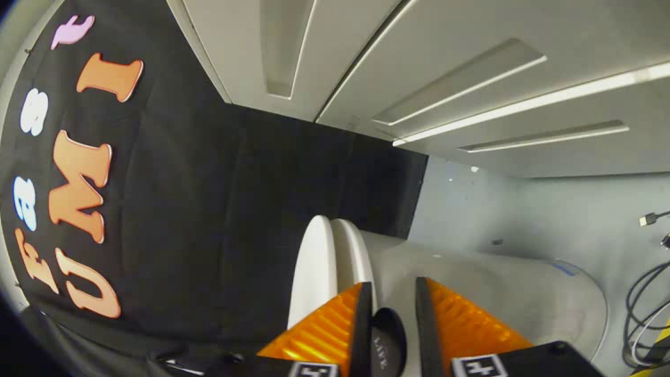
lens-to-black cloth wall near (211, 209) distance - 41.5 inches.
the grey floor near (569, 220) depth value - 19.2 inches.
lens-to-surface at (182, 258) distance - 40.7 inches.
